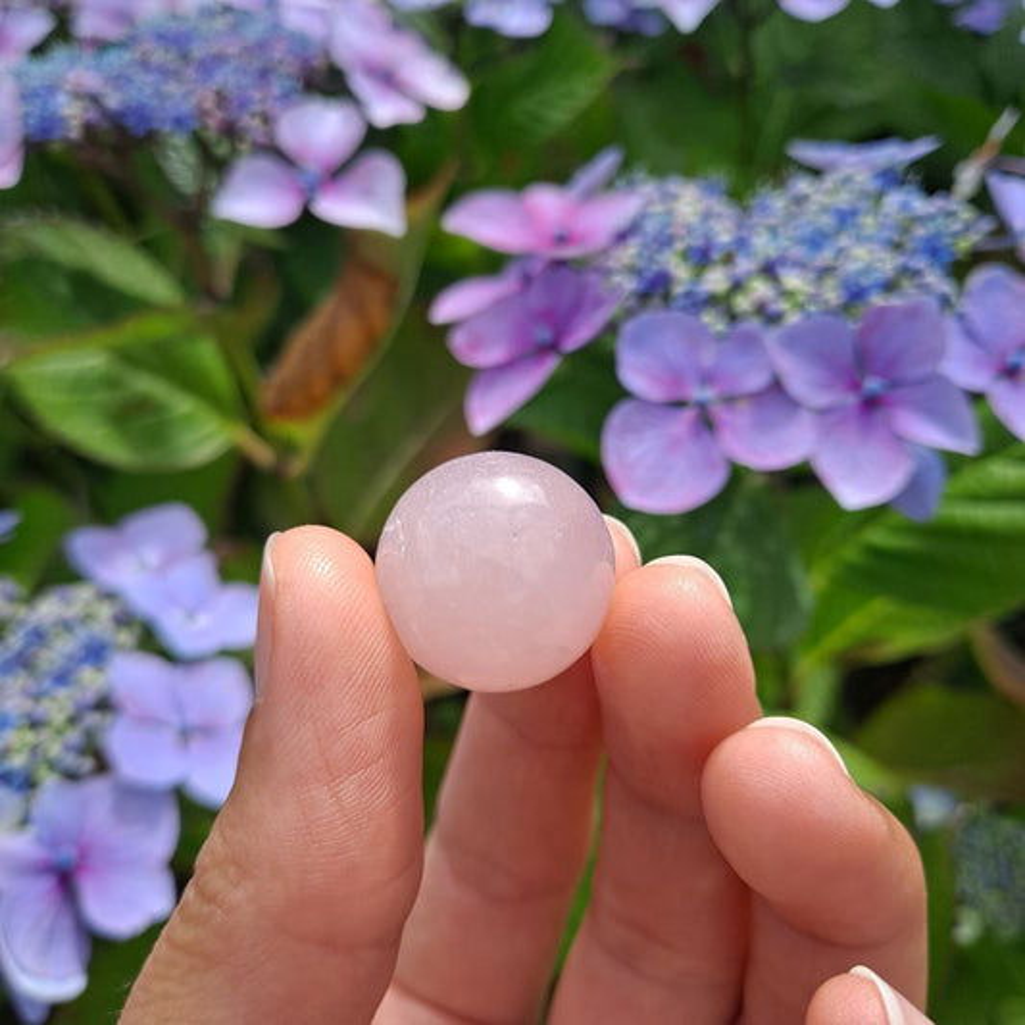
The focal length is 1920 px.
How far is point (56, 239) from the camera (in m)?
0.324
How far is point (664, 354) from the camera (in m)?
0.260
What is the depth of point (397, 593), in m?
0.218
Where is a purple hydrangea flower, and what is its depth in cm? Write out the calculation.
Pixel: (695, 412)
Endpoints: (604, 464), (772, 368)
Span in pixels = sqrt((772 - 604)^2 + (464 - 368)^2) = 193 px
True span ≈ 2.6 cm
Distance from the camera = focal length * true span / span in pixels = 1920 * 2.6 / 193 = 25.9 cm
